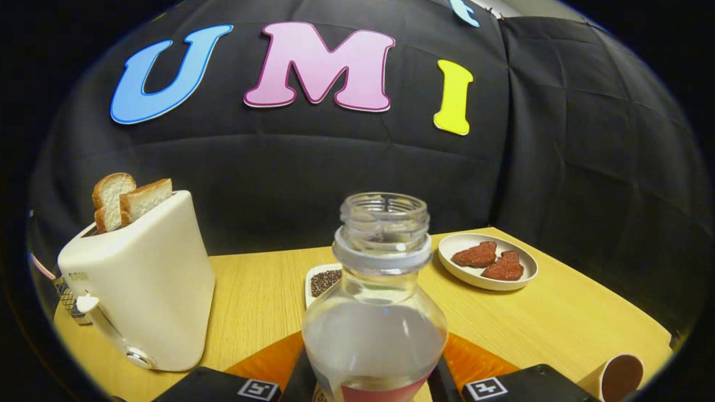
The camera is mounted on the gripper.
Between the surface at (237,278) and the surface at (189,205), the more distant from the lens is the surface at (237,278).
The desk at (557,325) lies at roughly 7.8 inches from the camera.
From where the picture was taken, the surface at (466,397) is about 1.8 inches away.
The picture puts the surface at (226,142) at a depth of 16.3 inches.
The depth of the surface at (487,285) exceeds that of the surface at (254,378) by 9.3 inches.
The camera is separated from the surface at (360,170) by 21.9 inches.
